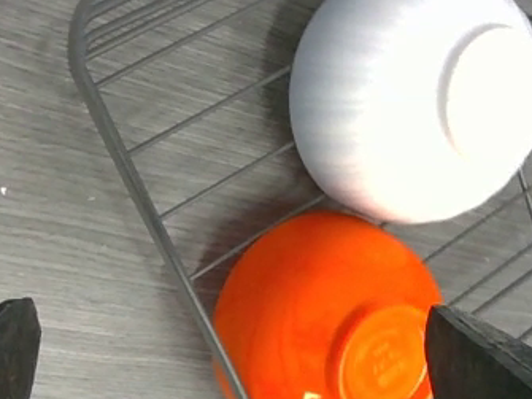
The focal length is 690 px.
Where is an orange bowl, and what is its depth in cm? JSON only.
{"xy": [327, 296], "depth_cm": 27.3}
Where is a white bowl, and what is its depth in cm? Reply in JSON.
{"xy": [421, 89], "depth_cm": 25.4}
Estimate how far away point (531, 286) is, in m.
0.419
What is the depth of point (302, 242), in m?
0.290
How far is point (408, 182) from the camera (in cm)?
27.4
